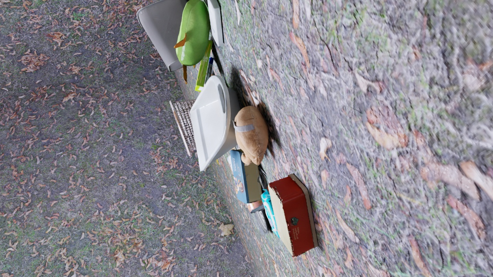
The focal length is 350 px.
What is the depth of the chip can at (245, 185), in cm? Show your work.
Edges: (239, 150), (254, 212)
Physical span across the view ~ 22.2 cm
Span in pixels = sqrt((254 - 239)**2 + (212 - 150)**2) = 64 px
Distance = focal length * physical span / span in pixels = 350 * 22.2 / 64 = 121.4 cm
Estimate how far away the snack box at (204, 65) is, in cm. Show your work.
Edges: (209, 39), (199, 91)
Physical span across the view ~ 17.5 cm
Span in pixels = sqrt((209 - 199)**2 + (91 - 39)**2) = 53 px
Distance = focal length * physical span / span in pixels = 350 * 17.5 / 53 = 115.6 cm
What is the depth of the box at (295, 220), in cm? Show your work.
Edges: (285, 177), (302, 253)
Physical span across the view ~ 17.4 cm
Span in pixels = sqrt((302 - 285)**2 + (253 - 177)**2) = 78 px
Distance = focal length * physical span / span in pixels = 350 * 17.4 / 78 = 78.1 cm
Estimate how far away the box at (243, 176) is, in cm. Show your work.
Edges: (239, 150), (248, 203)
Physical span across the view ~ 17.1 cm
Span in pixels = sqrt((248 - 239)**2 + (203 - 150)**2) = 54 px
Distance = focal length * physical span / span in pixels = 350 * 17.1 / 54 = 110.8 cm
